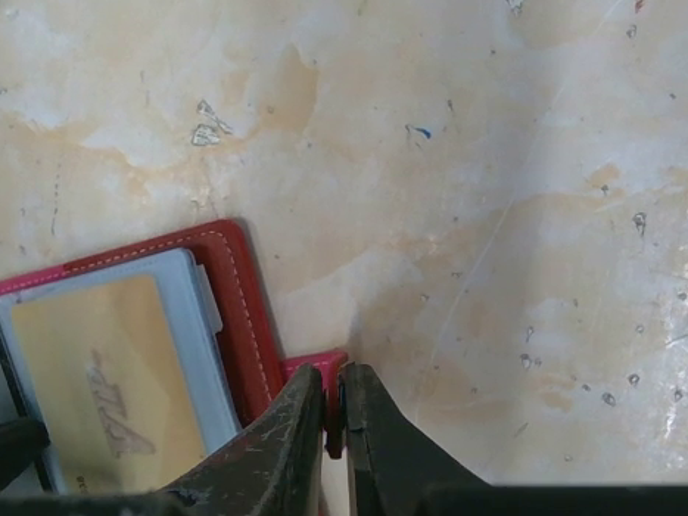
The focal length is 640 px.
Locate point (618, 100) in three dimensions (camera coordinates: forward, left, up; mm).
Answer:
(140, -60, 34)

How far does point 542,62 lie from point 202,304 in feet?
0.336

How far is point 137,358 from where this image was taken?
0.579 feet

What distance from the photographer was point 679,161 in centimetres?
13.8

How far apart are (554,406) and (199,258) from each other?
99mm

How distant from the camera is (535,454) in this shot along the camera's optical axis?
0.157m

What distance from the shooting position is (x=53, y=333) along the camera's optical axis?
0.605 ft

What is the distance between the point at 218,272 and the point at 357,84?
0.198ft

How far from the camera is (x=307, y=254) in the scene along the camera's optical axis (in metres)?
0.168

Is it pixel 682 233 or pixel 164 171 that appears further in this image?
pixel 164 171

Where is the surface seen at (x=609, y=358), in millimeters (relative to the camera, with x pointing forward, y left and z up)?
(148, -63, -24)

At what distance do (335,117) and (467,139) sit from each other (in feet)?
0.110

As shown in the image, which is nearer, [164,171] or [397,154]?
[397,154]

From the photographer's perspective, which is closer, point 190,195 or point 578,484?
point 578,484

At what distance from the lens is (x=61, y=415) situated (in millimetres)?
189

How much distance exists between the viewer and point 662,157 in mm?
139

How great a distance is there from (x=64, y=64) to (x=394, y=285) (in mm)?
112

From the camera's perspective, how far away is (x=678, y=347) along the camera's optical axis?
5.63 inches

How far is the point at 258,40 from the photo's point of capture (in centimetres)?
16.3

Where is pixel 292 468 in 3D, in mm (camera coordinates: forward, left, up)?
(90, 7, -30)
